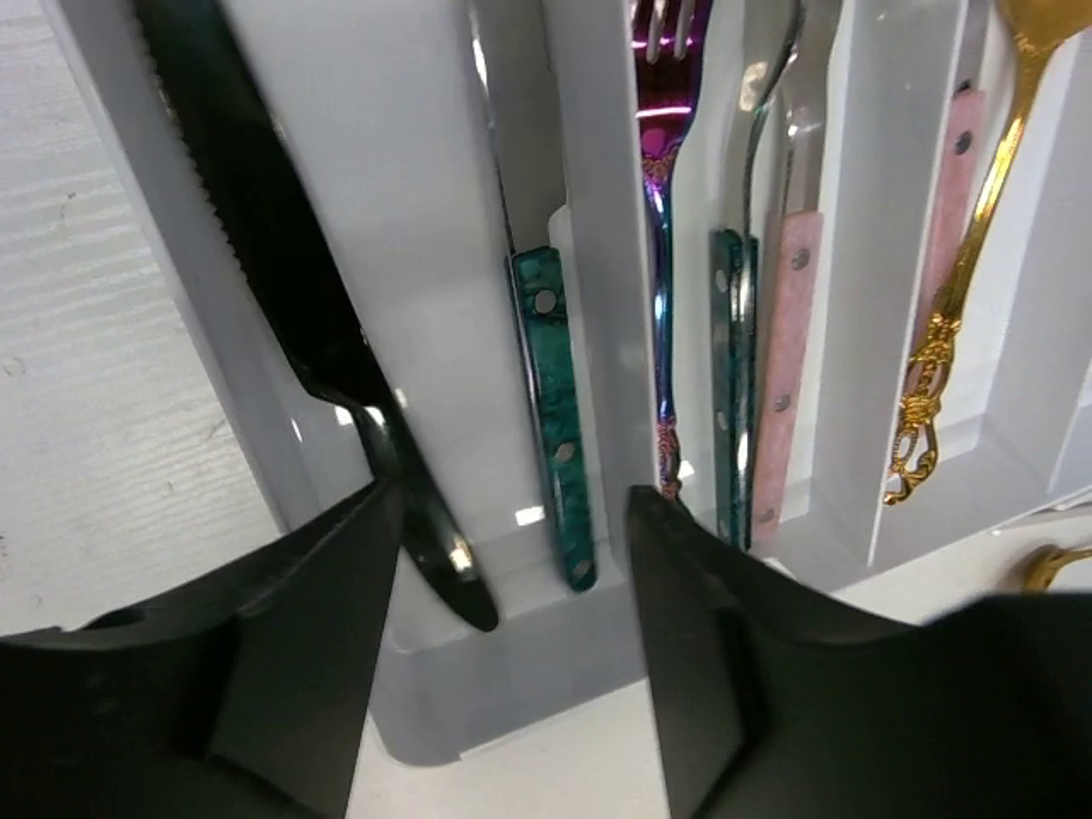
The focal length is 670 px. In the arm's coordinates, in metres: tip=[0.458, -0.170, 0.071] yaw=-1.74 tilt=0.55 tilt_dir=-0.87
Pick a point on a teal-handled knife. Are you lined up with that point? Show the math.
Teal-handled knife: pixel (555, 410)
Where the gripper would land: (467, 422)
Gap right in the picture ~ 0.023 m
Gap up in the picture ~ 0.003 m
Picture right, in the arm's axes = (cos(yaw), sin(yaw)) = (cos(-1.74), sin(-1.74)) = (-0.168, -0.986)
Picture up, in the arm's axes = (-sin(yaw), cos(yaw)) = (0.986, -0.168)
Move = gap right * picture right + gap up * picture up = 0.023 * (-0.168, -0.986) + 0.003 * (0.986, -0.168) = (-0.001, -0.023) m
Target = tip + move = (0.458, -0.170) + (-0.001, -0.023) = (0.457, -0.193) m
Length of the move = sqrt((-0.001)**2 + (-0.023)**2) = 0.023 m
Lined up (within 0.02 m)? 0.023 >= 0.02, so no
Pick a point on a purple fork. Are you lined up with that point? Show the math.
Purple fork: pixel (662, 205)
Where the gripper would land: (467, 422)
Gap right in the picture ~ 0.048 m
Gap up in the picture ~ 0.057 m
Picture right, in the arm's axes = (cos(yaw), sin(yaw)) = (cos(-1.74), sin(-1.74)) = (-0.168, -0.986)
Picture up, in the arm's axes = (-sin(yaw), cos(yaw)) = (0.986, -0.168)
Move = gap right * picture right + gap up * picture up = 0.048 * (-0.168, -0.986) + 0.057 * (0.986, -0.168) = (0.048, -0.057) m
Target = tip + move = (0.458, -0.170) + (0.048, -0.057) = (0.506, -0.227) m
Length of the move = sqrt(0.048**2 + (-0.057)**2) = 0.075 m
Lined up (within 0.02 m)? 0.075 >= 0.02, so no
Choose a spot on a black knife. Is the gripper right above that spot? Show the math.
Black knife: pixel (290, 273)
Where the gripper would land: (467, 422)
Gap right in the picture ~ -0.039 m
Gap up in the picture ~ 0.046 m
Picture right, in the arm's axes = (cos(yaw), sin(yaw)) = (cos(-1.74), sin(-1.74)) = (-0.168, -0.986)
Picture up, in the arm's axes = (-sin(yaw), cos(yaw)) = (0.986, -0.168)
Move = gap right * picture right + gap up * picture up = -0.039 * (-0.168, -0.986) + 0.046 * (0.986, -0.168) = (0.052, 0.031) m
Target = tip + move = (0.458, -0.170) + (0.052, 0.031) = (0.510, -0.139) m
Length of the move = sqrt(0.052**2 + 0.031**2) = 0.061 m
Lined up (within 0.02 m)? 0.061 >= 0.02, so no
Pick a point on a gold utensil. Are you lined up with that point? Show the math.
Gold utensil: pixel (947, 325)
Where the gripper would land: (467, 422)
Gap right in the picture ~ 0.148 m
Gap up in the picture ~ 0.017 m
Picture right, in the arm's axes = (cos(yaw), sin(yaw)) = (cos(-1.74), sin(-1.74)) = (-0.168, -0.986)
Picture up, in the arm's axes = (-sin(yaw), cos(yaw)) = (0.986, -0.168)
Move = gap right * picture right + gap up * picture up = 0.148 * (-0.168, -0.986) + 0.017 * (0.986, -0.168) = (-0.008, -0.149) m
Target = tip + move = (0.458, -0.170) + (-0.008, -0.149) = (0.450, -0.319) m
Length of the move = sqrt((-0.008)**2 + (-0.149)**2) = 0.149 m
Lined up (within 0.02 m)? 0.149 >= 0.02, so no
